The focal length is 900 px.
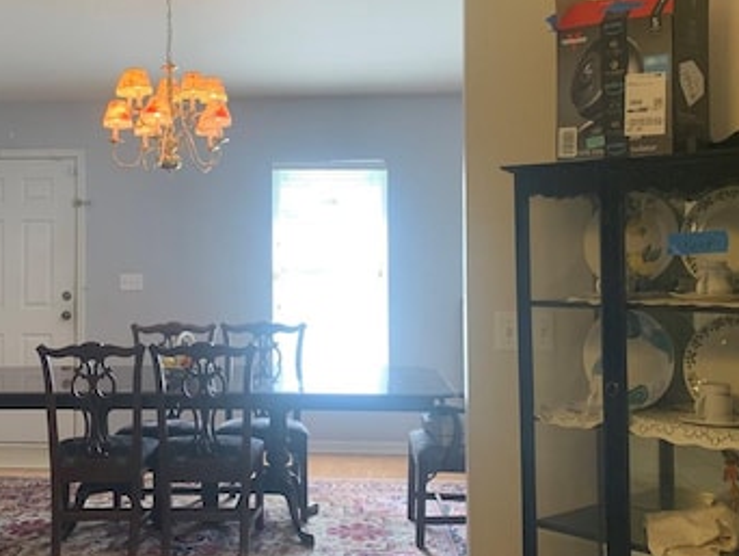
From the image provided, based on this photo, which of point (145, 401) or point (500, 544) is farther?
point (145, 401)

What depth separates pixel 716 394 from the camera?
229 centimetres

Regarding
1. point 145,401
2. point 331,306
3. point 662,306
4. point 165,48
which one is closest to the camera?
point 662,306

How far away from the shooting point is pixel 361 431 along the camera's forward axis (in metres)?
6.15

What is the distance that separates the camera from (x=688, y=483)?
2396mm

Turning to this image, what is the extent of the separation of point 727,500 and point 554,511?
0.45 metres

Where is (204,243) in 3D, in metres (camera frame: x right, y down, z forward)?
(-1.13, -0.24, 6.01)

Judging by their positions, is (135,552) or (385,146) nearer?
(135,552)

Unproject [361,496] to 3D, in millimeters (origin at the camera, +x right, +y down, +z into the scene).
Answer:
(-55, 1205, 5075)

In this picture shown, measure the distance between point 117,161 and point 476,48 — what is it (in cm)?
391

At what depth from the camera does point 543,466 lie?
8.41 ft

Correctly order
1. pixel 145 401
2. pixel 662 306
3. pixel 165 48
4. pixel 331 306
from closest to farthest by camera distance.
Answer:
pixel 662 306 < pixel 145 401 < pixel 165 48 < pixel 331 306

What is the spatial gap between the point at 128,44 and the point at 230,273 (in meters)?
1.70

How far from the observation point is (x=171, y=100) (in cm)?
401

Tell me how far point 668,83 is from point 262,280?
13.6 ft

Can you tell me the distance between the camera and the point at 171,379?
13.5ft

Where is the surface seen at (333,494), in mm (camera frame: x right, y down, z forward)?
(-212, 1206, 5111)

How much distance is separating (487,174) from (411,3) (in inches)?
97.6

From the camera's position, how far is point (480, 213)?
2638mm

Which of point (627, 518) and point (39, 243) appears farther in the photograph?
point (39, 243)

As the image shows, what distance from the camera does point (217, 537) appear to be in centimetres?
427

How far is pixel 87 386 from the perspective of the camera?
157 inches

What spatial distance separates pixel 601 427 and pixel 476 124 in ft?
2.94
